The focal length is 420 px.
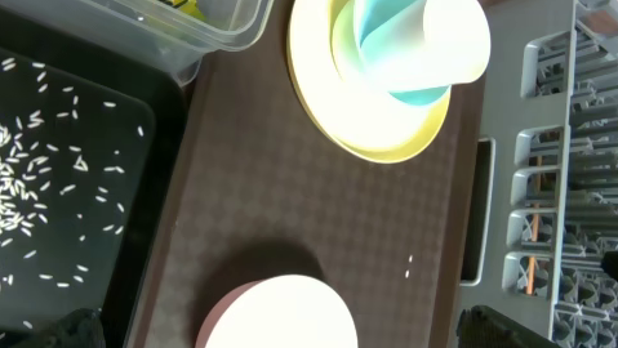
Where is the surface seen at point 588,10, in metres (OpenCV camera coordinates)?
(0.292, -0.171, 0.460)

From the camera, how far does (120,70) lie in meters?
0.25

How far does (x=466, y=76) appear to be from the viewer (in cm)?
32.9

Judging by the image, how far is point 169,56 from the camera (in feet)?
0.78

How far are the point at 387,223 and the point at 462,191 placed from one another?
102mm

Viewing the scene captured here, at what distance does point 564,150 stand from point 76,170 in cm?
39.3

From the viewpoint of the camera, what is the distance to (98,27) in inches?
8.39

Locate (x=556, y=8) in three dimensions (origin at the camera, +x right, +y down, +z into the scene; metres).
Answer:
(0.244, -0.164, 0.432)

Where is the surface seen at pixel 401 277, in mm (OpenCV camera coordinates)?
(86, 97, 397)

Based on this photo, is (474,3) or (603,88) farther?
(603,88)

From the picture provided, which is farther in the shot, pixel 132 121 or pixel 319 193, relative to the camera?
pixel 319 193

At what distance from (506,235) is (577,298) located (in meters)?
0.23

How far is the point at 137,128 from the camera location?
27.4 centimetres

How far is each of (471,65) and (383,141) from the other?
9.7 centimetres

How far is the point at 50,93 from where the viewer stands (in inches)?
9.72

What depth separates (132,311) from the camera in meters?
0.25

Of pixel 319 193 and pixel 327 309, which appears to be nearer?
pixel 327 309

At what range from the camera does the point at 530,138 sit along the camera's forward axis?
1.366 ft

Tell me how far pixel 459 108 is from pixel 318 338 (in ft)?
0.93

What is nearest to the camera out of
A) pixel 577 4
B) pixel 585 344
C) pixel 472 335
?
pixel 472 335

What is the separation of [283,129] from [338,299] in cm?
13.7

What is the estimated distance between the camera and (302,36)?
1.137 feet

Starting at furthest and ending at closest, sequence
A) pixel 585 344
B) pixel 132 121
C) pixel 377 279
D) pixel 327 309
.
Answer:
pixel 585 344, pixel 377 279, pixel 327 309, pixel 132 121
